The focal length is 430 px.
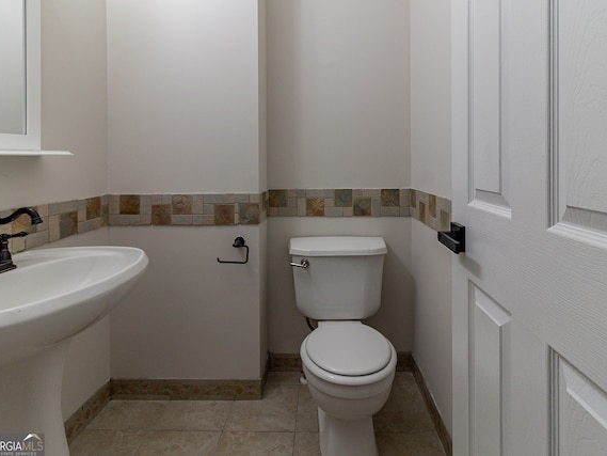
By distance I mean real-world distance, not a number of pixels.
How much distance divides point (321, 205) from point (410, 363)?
99 cm

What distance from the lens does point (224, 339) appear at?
82.9 inches

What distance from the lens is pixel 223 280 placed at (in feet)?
6.87

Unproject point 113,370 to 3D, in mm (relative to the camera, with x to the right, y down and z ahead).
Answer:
(-919, 688, 2126)

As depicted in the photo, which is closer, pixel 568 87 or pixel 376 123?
pixel 568 87

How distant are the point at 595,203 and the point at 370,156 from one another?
1844 millimetres

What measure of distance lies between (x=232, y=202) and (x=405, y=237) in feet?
3.07

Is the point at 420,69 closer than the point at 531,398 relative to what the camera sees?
No

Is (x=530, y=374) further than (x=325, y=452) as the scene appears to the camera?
No

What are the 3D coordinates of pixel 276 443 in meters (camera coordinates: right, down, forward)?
(-0.11, 0.87, 1.76)

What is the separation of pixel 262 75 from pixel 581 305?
195 cm

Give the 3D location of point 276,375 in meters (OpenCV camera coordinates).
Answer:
(-0.14, 0.79, 2.33)

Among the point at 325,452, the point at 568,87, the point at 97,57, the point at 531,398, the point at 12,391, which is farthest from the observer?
the point at 97,57

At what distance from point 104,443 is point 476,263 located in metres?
1.68

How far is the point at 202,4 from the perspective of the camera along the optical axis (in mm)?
2019

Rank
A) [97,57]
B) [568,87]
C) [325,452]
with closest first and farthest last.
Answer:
[568,87]
[325,452]
[97,57]

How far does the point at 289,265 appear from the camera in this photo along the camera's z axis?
234cm

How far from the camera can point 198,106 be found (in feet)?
6.73

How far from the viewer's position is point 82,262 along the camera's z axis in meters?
1.35

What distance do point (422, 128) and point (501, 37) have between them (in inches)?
52.1

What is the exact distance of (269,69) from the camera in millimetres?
2293

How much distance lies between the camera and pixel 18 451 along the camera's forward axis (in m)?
1.10

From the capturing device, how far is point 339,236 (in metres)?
2.28
